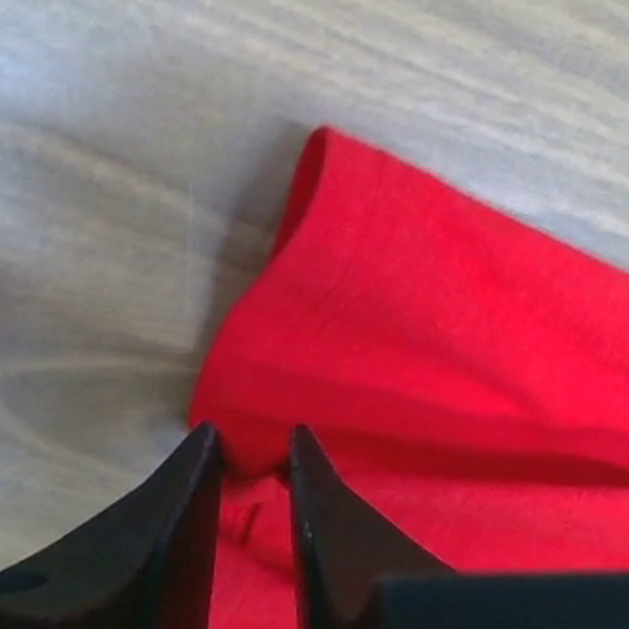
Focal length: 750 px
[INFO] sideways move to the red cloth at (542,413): 0.076 meters right.
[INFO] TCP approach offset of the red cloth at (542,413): 0.034 meters.
